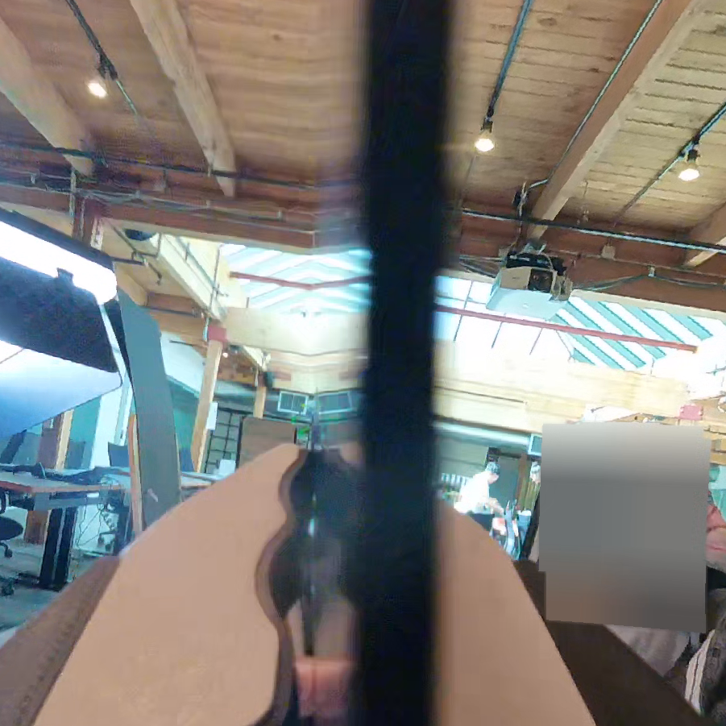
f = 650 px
How far is the spot at pixel 533,252 from me, looking through this camera? Answer in a sentence.
=> The range from the camera to the spot at pixel 533,252 is 5.10 m.
Tell me the distance between the spot at pixel 542,702 and the spot at pixel 533,252. Answer in a sentence.
=> The Euclidean distance from the spot at pixel 542,702 to the spot at pixel 533,252 measures 5.22 m.
how much farther is the spot at pixel 85,328 compared to the spot at pixel 389,65
Answer in a sentence.
=> The depth gap between the spot at pixel 389,65 and the farther spot at pixel 85,328 is 0.45 m.
If you measured straight from the spot at pixel 232,87 to the spot at pixel 389,65 with a ruler, what would you get? Answer in a sentence.
=> The 3D distance between the spot at pixel 232,87 and the spot at pixel 389,65 comes to 4.95 m.
If I'm looking through this camera, how far away is the spot at pixel 542,702? Answer in a sentence.
=> The distance between the lens and the spot at pixel 542,702 is 0.07 m.
Estimate the distance between the camera and the spot at pixel 648,32. Answer in a sentence.
=> The camera depth at the spot at pixel 648,32 is 3.56 m.
